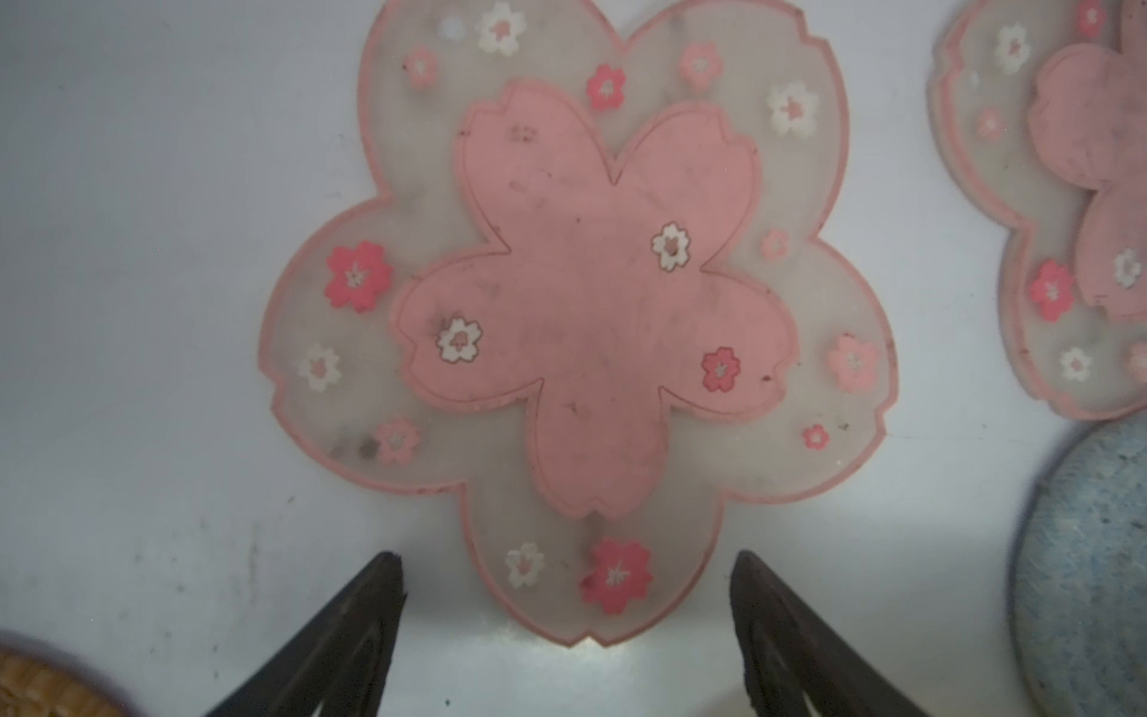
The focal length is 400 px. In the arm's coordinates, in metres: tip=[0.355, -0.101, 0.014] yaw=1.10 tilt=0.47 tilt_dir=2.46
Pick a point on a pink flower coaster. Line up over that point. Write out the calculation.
Pink flower coaster: at (595, 367)
Spot straight below the gripper: (560, 565)
Error right in the image ≈ 0.009 m
Error up in the image ≈ 0.047 m
Image right, in the arm's axes = (cos(yaw), sin(yaw)) = (cos(1.10), sin(1.10)) = (0.454, 0.891)
Image up, in the arm's axes = (-sin(yaw), cos(yaw)) = (-0.891, 0.454)
Move = error right · image right + error up · image up = 0.009 · (0.454, 0.891) + 0.047 · (-0.891, 0.454) = (-0.038, 0.029) m
New position = tip + move = (0.355, -0.101) + (-0.038, 0.029) = (0.317, -0.072) m
Distance to move = √((-0.038)² + 0.029²) = 0.048 m
Lined up already (within 0.02 m)? 0.048 ≥ 0.02, so no
